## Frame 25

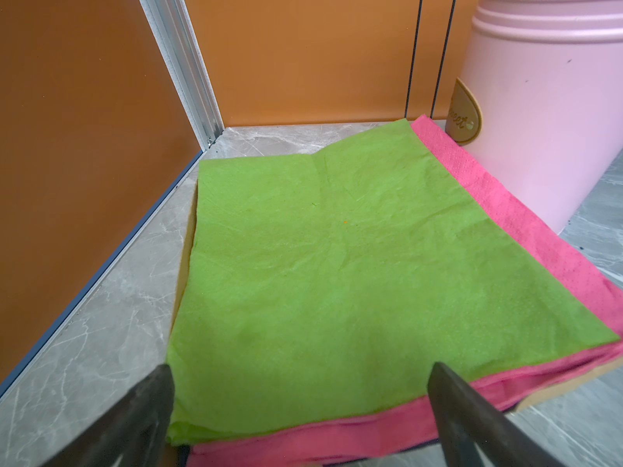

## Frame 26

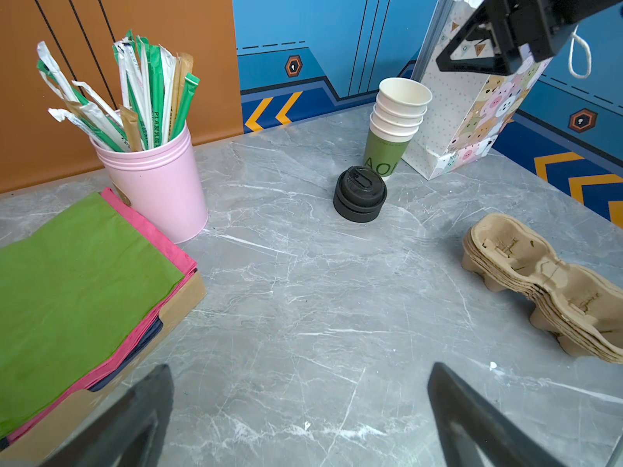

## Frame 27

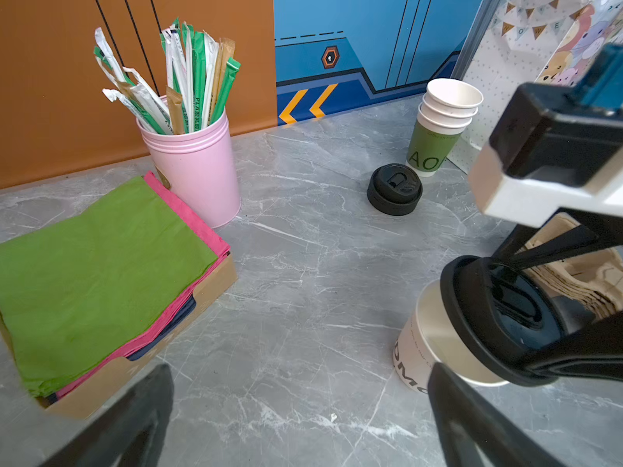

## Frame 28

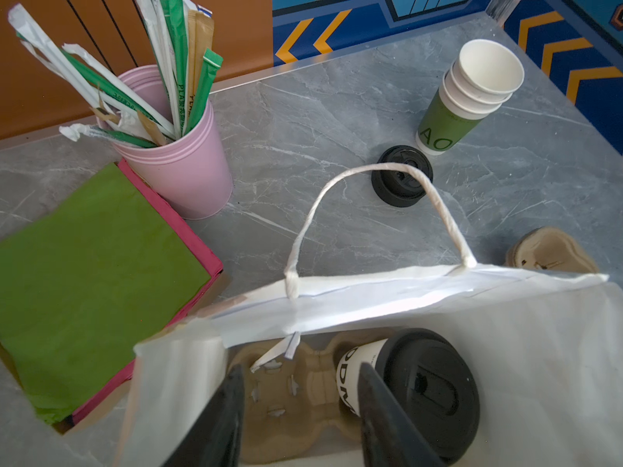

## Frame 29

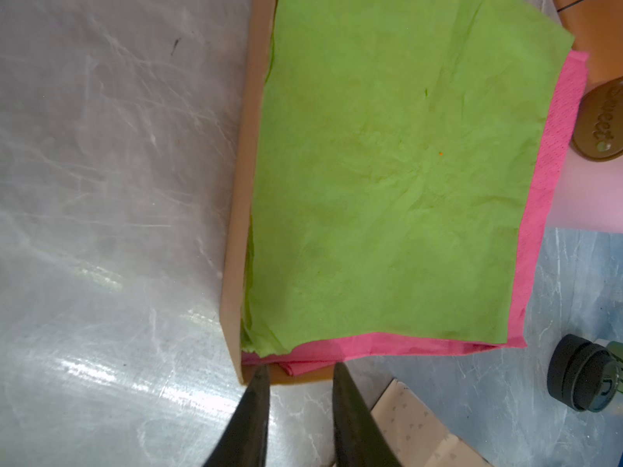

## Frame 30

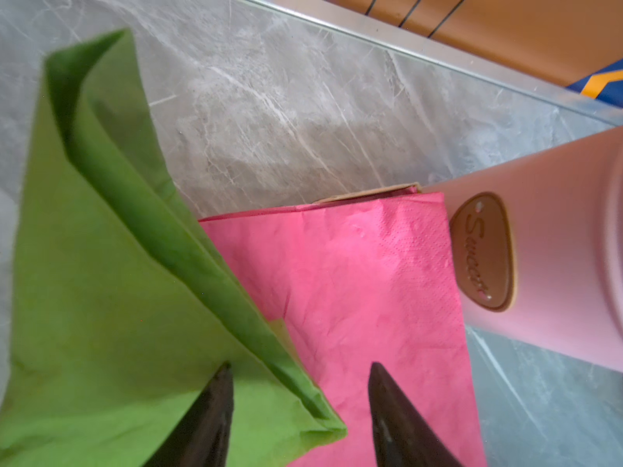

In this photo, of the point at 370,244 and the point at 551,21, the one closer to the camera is the point at 370,244.
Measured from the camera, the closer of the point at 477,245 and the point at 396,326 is the point at 477,245.
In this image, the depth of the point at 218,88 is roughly 0.189 meters.
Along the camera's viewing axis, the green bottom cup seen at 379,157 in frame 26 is 0.511 meters out.
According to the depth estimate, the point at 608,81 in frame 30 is 0.323 meters from the camera.
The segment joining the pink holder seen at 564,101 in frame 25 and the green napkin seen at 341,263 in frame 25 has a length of 0.147 meters.
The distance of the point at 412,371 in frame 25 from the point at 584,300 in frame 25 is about 0.084 meters.
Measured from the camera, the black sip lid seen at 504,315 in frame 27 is 0.177 meters away.
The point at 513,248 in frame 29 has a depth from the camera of 0.193 meters.
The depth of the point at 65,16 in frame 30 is 0.163 meters.
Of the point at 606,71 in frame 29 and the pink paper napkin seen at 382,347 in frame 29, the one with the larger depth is the point at 606,71 in frame 29.
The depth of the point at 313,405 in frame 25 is 0.119 meters.
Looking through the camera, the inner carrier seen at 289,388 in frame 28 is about 0.332 meters away.
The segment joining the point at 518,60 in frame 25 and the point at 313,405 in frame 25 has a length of 0.199 meters.
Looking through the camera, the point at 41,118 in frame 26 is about 0.409 meters away.
